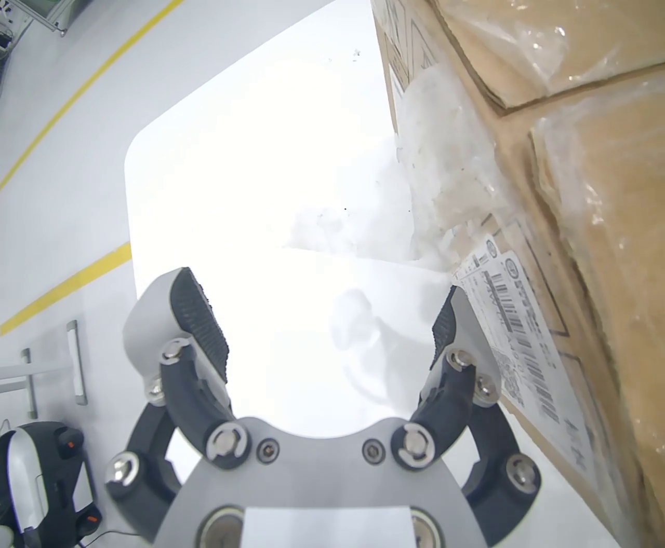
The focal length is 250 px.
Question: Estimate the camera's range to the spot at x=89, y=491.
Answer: Approximately 1.167 m.

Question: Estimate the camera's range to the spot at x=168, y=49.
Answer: Approximately 1.288 m.

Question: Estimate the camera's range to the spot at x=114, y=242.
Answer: Approximately 1.282 m.

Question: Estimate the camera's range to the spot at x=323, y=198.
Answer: Approximately 0.251 m.

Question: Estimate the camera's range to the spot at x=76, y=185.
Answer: Approximately 1.459 m.

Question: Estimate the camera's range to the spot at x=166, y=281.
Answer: Approximately 0.094 m.

